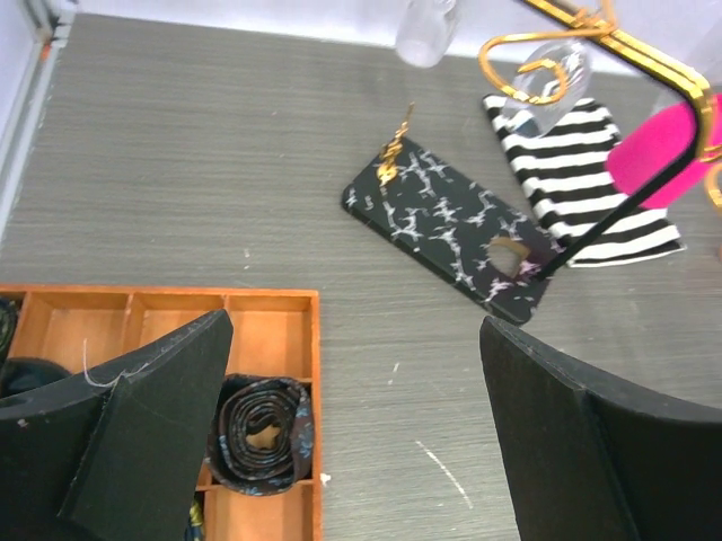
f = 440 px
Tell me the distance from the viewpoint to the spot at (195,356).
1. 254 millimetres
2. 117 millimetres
2
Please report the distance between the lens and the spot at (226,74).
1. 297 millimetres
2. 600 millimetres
2
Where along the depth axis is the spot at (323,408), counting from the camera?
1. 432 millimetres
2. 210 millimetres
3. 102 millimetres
1
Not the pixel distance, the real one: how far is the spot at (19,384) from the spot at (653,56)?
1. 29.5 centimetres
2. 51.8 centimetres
2
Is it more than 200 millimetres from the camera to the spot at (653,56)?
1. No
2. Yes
2
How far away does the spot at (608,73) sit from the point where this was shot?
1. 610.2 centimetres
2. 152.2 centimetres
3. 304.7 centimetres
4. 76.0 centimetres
4
